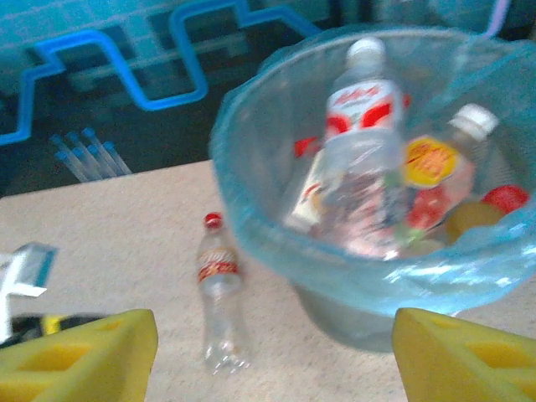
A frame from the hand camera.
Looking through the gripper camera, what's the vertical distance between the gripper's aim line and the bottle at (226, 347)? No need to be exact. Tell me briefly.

Should be 0.30 m down.

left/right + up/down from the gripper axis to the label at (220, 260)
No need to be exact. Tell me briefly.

You'd move 0.07 m left and 0.21 m down.

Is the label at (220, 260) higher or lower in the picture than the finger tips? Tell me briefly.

The label at (220, 260) is higher in the picture.

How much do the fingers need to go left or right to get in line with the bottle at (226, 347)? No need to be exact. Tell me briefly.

0.06 m left, more or less.

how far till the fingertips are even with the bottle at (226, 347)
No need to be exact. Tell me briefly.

It's 0.25 m.

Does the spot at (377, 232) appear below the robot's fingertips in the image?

No.

